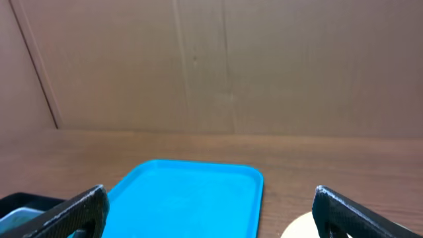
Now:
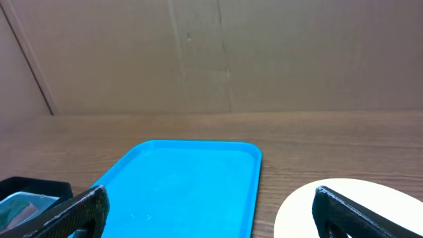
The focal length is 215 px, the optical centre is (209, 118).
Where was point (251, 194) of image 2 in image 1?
[253, 220]
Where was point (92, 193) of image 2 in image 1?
on the gripper
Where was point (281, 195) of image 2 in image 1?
[282, 222]
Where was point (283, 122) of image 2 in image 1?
[285, 146]
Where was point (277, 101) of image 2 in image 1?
[279, 125]
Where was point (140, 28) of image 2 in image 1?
[148, 49]
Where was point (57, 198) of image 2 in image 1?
hidden
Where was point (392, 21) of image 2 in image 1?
[389, 55]
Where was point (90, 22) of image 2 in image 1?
[101, 42]
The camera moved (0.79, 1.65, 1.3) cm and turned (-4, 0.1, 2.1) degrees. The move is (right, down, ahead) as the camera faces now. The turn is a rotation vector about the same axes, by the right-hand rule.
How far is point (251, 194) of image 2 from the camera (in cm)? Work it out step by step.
Match in image 1: (253, 220)
Lens distortion: small
Without the rotation = (253, 220) rotated by (4, -0.1, -2.1) degrees = (255, 201)
Shift in y = 201 - 194 = 7 px, too small to triangulate
Depth by eye ≈ 33.3 cm
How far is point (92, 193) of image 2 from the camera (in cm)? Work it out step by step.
Match in image 1: it moves with the camera, so can't triangulate
Depth by eye ≈ 8.3 cm
